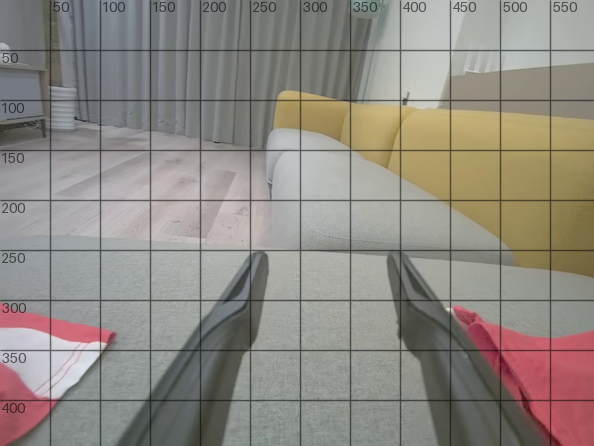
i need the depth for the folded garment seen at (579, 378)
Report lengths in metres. 0.19 m
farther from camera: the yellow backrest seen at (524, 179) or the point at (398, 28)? the point at (398, 28)
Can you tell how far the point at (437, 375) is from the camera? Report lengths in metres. 0.06 m
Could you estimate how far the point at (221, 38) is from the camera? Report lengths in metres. 3.20 m
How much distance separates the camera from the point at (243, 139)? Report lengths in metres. 3.60 m
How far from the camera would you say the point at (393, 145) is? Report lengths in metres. 1.67 m
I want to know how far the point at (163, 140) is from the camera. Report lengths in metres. 3.11 m
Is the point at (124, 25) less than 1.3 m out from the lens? no
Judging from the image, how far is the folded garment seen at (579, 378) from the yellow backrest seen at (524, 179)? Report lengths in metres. 0.73 m
